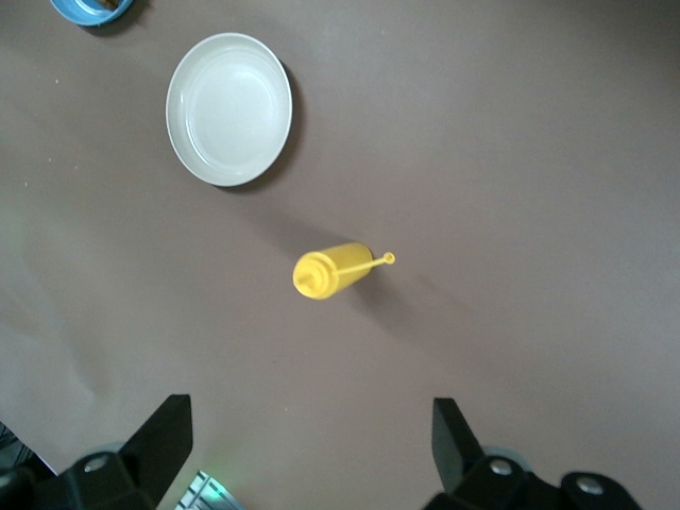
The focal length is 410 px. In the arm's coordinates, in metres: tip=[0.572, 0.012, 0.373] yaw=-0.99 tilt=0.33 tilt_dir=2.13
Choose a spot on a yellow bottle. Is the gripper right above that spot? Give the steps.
Yellow bottle: at (324, 271)
Going straight down, the gripper lands at: (428, 273)
Offset right in the image ≈ -0.082 m
Offset up in the image ≈ 0.019 m
Image right, in the arm's axes = (cos(yaw), sin(yaw)) = (cos(-0.99), sin(-0.99)) = (0.549, -0.836)
Image up, in the arm's axes = (-sin(yaw), cos(yaw)) = (0.836, 0.549)
Move = offset right · image right + offset up · image up = -0.082 · (0.549, -0.836) + 0.019 · (0.836, 0.549) = (-0.029, 0.079) m
New position = tip + move = (0.572, 0.012) + (-0.029, 0.079) = (0.543, 0.091) m
Length of the move = √((-0.029)² + 0.079²) = 0.084 m
Lined up (within 0.02 m)? 0.084 ≥ 0.02, so no
